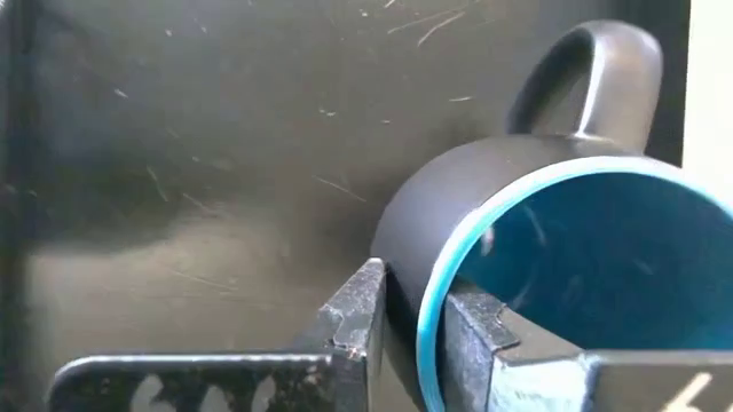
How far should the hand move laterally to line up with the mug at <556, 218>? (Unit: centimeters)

5.5 centimeters to the right

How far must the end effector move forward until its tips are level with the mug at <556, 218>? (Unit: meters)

About 0.025 meters

